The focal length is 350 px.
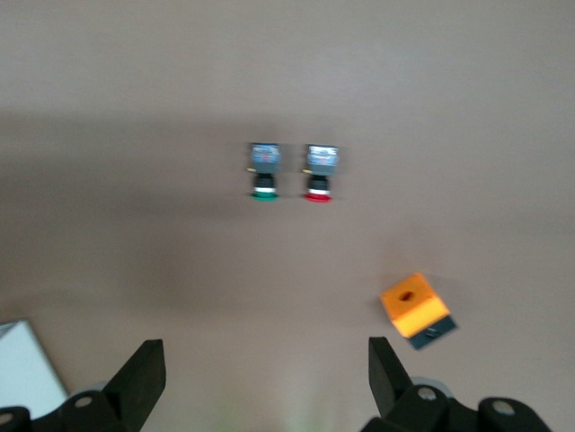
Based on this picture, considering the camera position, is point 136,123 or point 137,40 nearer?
point 137,40

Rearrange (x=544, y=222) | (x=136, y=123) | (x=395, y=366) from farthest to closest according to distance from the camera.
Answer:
(x=544, y=222) > (x=136, y=123) > (x=395, y=366)

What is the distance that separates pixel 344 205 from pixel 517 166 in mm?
253

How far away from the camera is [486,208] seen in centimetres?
51.6

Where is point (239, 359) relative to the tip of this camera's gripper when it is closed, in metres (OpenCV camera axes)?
(-0.077, 0.187, 0.439)

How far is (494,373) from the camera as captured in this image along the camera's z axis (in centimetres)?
61.4

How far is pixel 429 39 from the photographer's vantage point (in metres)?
0.443

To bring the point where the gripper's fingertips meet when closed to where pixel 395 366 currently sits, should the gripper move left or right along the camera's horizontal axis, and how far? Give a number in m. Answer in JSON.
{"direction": "right", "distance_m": 0.048}

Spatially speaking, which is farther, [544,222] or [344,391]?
[344,391]

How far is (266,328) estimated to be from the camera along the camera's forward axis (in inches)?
22.90

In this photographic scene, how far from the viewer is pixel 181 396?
629 mm

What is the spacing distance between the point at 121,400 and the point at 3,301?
617mm

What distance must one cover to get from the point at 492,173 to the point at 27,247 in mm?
711

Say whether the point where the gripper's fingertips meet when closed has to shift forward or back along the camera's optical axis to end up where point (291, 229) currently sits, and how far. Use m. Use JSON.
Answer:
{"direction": "forward", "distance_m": 0.363}

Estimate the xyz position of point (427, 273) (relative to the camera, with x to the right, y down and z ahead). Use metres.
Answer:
(0.218, 0.088, 0.549)

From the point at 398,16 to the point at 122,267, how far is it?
1.748 ft

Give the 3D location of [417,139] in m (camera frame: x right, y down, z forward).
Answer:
(0.178, -0.109, 0.484)

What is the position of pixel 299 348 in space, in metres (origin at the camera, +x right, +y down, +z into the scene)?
(0.017, 0.225, 0.595)

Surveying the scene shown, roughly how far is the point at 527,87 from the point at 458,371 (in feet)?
1.546

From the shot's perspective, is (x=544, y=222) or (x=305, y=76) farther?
(x=544, y=222)

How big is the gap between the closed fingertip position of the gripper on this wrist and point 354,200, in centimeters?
37.4

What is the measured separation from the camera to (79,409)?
0.327 feet

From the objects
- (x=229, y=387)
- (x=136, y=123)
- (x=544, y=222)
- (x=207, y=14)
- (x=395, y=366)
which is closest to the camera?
(x=395, y=366)

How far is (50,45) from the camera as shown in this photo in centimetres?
44.6

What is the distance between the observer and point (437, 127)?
47.9 cm

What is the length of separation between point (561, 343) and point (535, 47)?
0.484 metres

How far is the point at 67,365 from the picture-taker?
0.607 m
